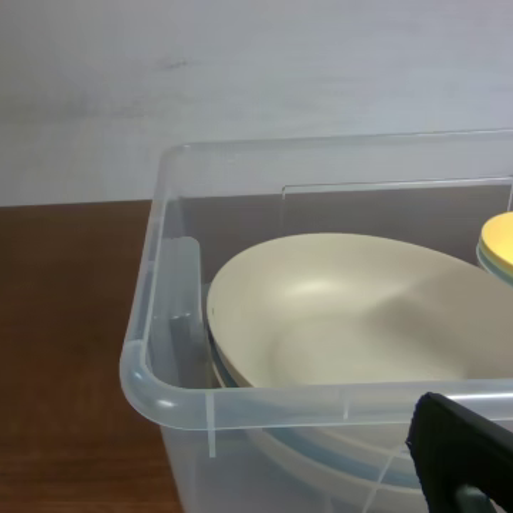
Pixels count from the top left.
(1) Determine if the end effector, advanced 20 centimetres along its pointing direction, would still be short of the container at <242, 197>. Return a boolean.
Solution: true
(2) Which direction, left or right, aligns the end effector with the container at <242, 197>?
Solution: Right, no doubt.
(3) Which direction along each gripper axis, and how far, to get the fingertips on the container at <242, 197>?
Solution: Move the gripper 4.0 centimetres to the right, 5.6 centimetres down and 30.7 centimetres forward.
